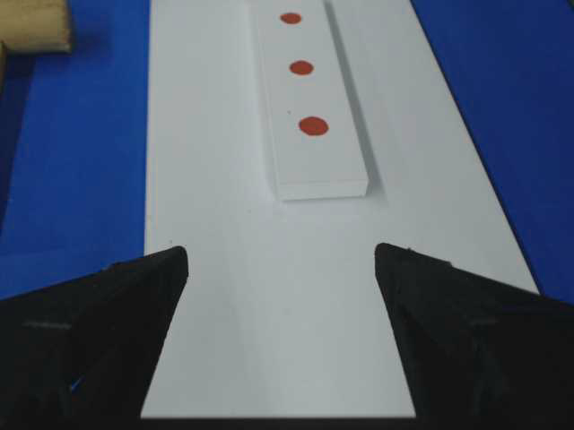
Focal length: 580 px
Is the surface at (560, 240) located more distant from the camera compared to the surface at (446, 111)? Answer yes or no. No
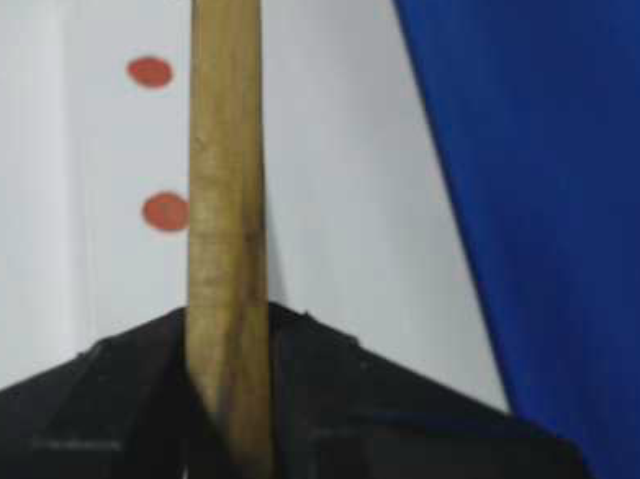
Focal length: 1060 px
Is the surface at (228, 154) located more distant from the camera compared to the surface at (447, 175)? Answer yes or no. No
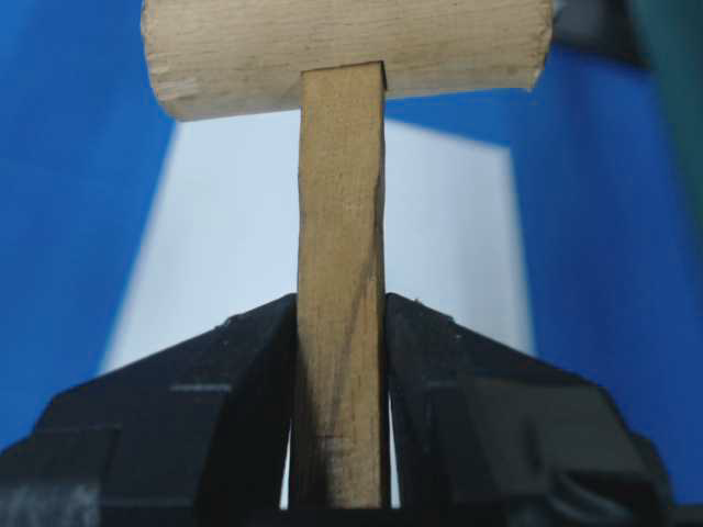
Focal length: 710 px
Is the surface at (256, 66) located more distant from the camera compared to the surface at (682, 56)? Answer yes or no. No
